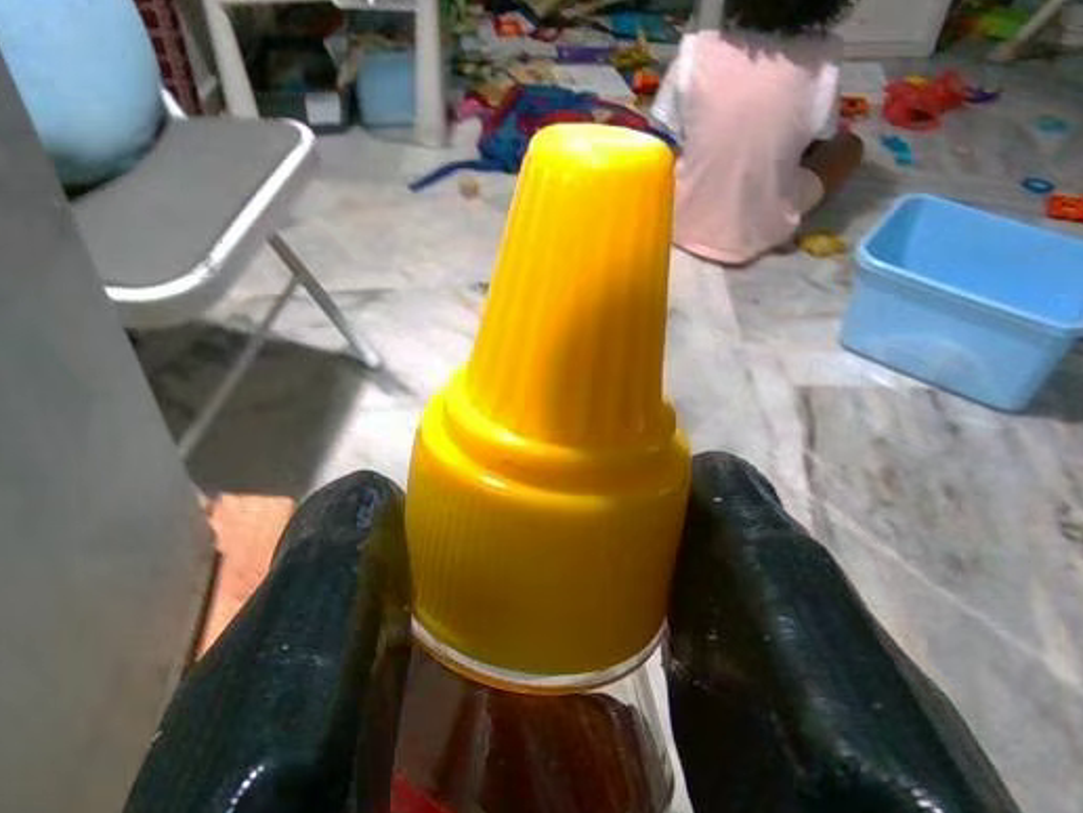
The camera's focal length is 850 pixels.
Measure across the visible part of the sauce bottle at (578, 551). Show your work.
True size ≈ 2.6 cm
Edge pixels: (407, 539), (671, 559)
Size in the image = √((671 − 407)² + (559 − 539)²) = 265 px
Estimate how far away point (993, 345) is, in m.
1.129
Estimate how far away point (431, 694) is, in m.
0.089
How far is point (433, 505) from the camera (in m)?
0.079
